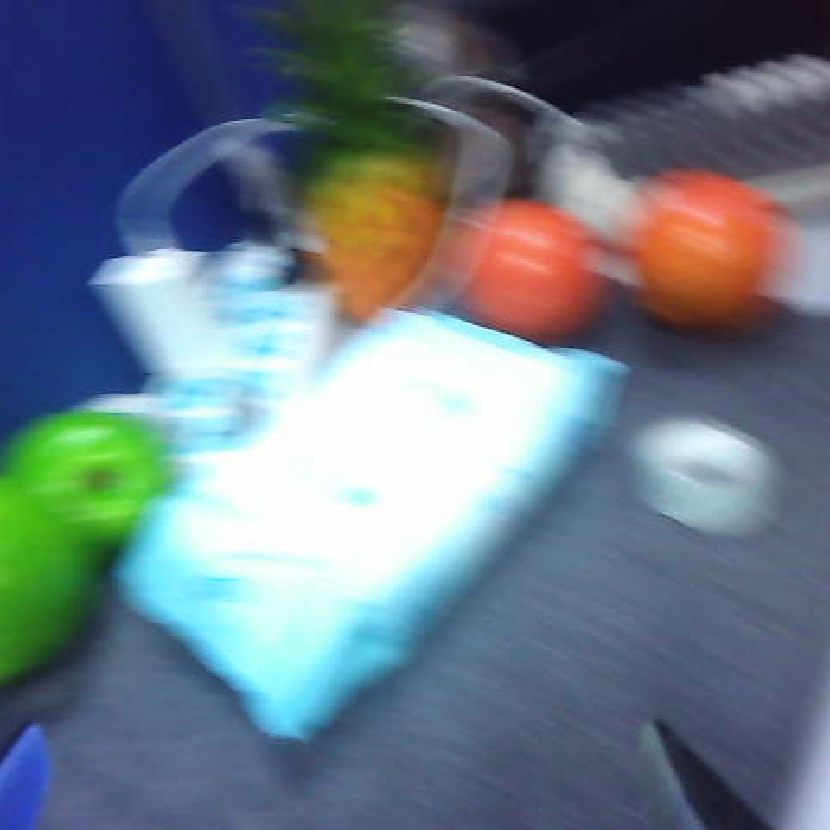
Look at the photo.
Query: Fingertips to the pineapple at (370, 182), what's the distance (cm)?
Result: 41.7
